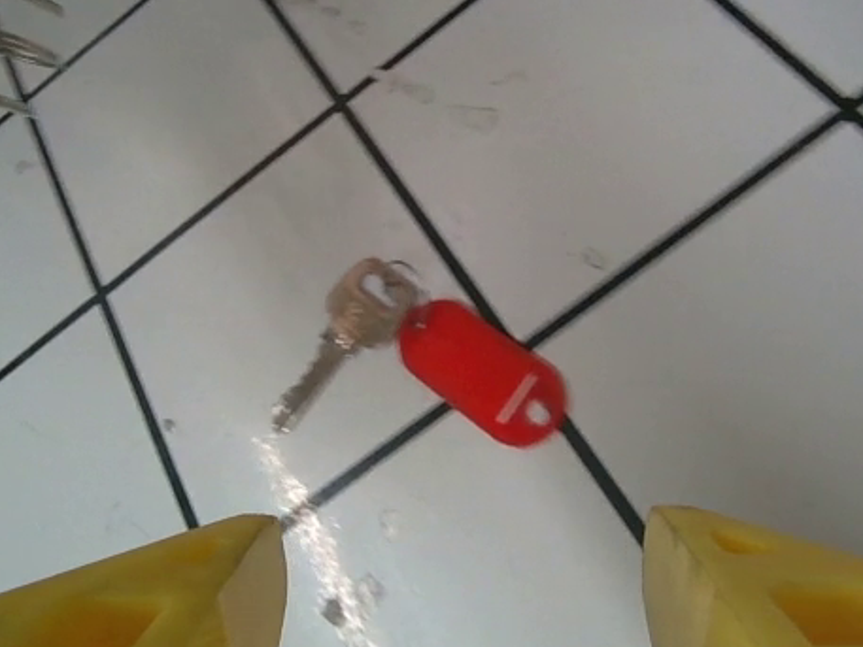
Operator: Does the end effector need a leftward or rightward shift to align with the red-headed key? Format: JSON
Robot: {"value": "right"}
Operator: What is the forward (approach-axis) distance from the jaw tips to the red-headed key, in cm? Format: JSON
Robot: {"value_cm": 8.6}
